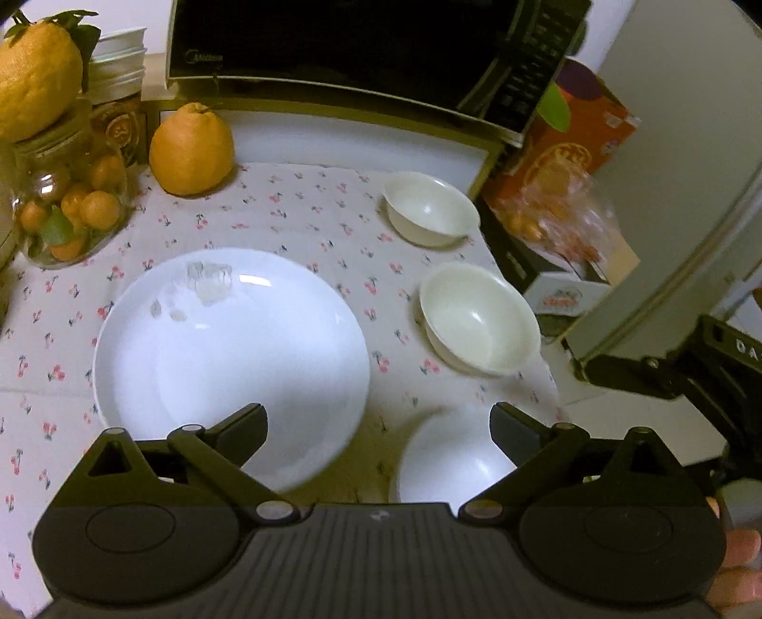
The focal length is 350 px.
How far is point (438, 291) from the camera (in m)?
0.31
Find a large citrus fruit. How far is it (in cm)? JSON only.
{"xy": [191, 155], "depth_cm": 27.7}
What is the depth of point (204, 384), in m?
0.21
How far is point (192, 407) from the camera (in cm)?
19.5
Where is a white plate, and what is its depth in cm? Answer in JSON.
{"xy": [281, 342], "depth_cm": 24.1}
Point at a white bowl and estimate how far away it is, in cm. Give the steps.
Position in the image: (429, 214)
Edge pixels: (384, 196), (477, 230)
Size in the image = √((477 - 384)² + (230 - 196)²) = 99 px
True size ≈ 10.8 cm
Depth = focal length · true size / size in the image = 350 · 10.8 / 99 = 38.2 cm
